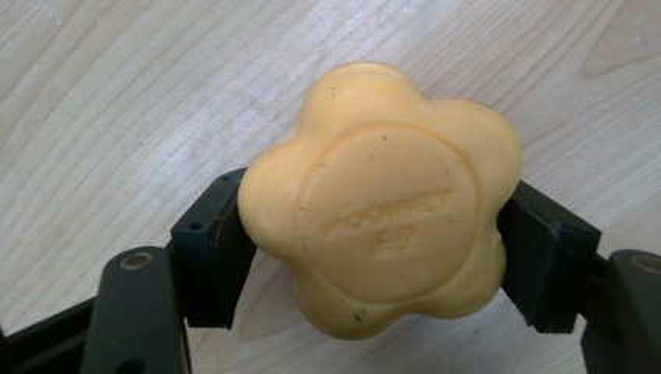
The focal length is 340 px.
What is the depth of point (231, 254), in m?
0.076
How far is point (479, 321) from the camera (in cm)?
11.9
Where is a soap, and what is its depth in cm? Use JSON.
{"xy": [373, 198], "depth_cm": 6.2}
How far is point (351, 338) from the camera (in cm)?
7.2
